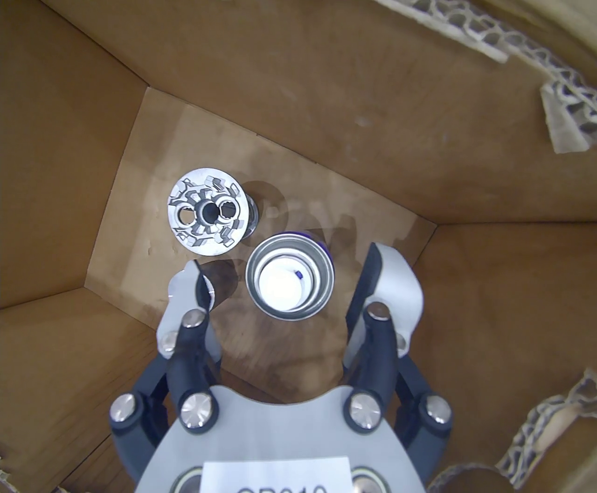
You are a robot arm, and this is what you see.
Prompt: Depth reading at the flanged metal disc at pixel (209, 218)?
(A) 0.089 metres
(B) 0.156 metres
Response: (B)

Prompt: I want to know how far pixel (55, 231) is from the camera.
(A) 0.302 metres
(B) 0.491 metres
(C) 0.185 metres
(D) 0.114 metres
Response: (C)

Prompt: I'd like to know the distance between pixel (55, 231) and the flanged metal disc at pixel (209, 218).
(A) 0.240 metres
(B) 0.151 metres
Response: (B)

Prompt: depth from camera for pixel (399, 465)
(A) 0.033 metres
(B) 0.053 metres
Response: (B)

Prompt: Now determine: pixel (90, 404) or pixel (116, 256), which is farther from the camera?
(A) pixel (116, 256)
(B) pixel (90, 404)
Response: (A)

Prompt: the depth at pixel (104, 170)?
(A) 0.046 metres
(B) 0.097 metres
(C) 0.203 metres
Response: (C)

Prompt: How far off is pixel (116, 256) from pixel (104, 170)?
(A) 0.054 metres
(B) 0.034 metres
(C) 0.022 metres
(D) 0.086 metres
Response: (D)

